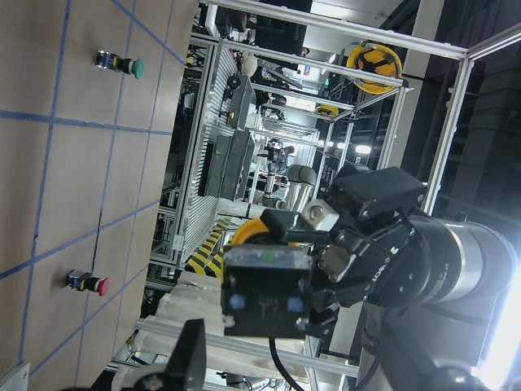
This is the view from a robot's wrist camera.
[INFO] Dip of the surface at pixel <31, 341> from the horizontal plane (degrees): 0 degrees
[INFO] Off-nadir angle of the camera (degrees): 89 degrees
